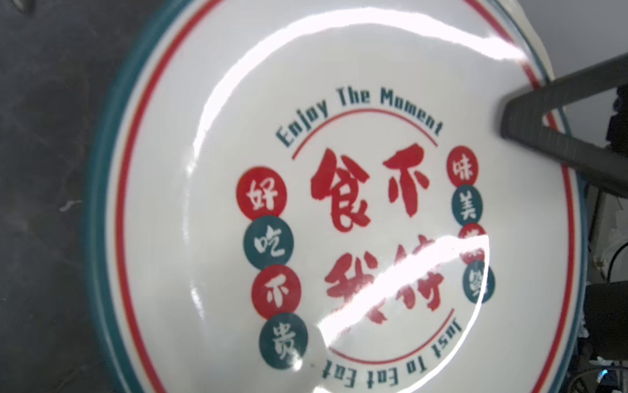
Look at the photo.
So how far away from us is the spot at pixel (242, 306) in this picture?
a. 8.6 inches b. 4.5 inches
b. 4.5 inches

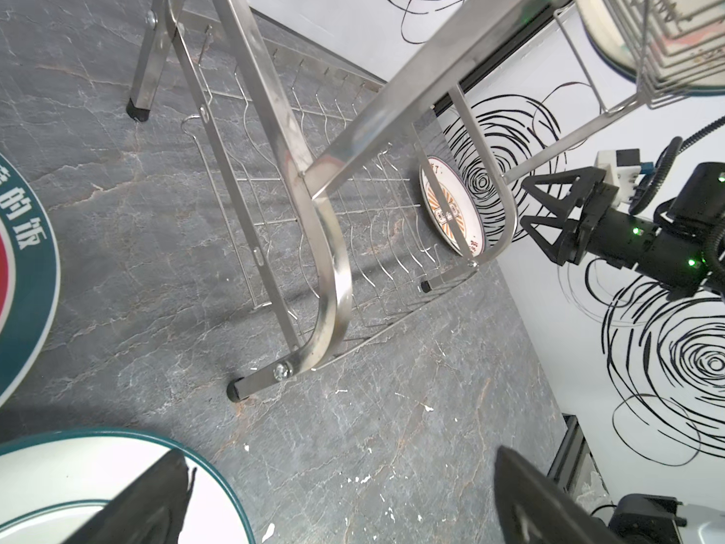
So how far away from us is the spot at pixel (528, 389) in this picture?
a. 86.8 inches b. 45.5 inches c. 23.8 inches d. 12.5 inches
c. 23.8 inches

